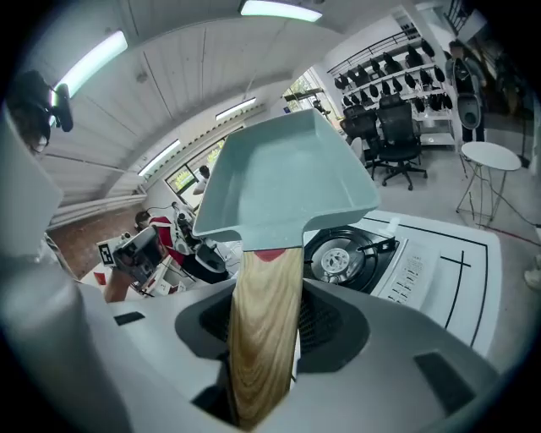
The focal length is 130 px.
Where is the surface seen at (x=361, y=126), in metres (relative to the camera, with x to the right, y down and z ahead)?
(1.247, -1.231, 1.339)

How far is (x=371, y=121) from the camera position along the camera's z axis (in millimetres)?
1207

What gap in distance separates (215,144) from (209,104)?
226.1 centimetres

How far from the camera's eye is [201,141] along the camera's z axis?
3.662 m

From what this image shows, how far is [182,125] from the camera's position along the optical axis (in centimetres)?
199.0

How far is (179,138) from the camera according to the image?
8.933 ft

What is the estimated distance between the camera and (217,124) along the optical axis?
11.795 ft

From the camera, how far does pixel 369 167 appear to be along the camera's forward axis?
1.900m

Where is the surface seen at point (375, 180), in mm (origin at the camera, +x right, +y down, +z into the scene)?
(1654, -551, 1658)

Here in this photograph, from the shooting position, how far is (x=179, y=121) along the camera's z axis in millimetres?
1904

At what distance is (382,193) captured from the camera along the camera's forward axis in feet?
4.586

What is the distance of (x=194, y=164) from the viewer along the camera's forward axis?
4029mm

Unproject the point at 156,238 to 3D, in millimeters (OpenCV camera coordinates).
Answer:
(-288, 57, 257)
